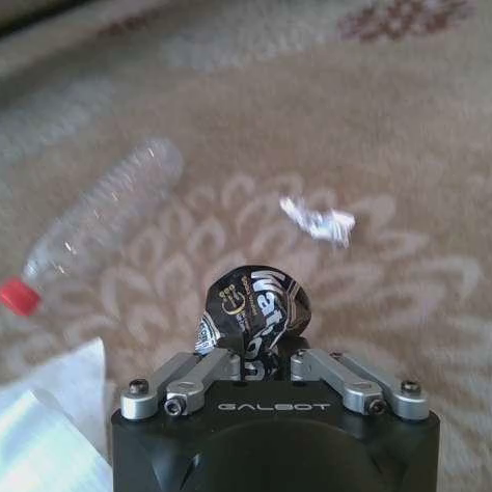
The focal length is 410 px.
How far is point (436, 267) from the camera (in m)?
0.299
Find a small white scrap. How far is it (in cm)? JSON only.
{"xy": [331, 225], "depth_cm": 34.2}
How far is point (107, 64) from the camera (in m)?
0.902
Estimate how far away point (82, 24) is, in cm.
132.5
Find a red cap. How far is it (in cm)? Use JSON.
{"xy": [18, 296], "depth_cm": 32.9}
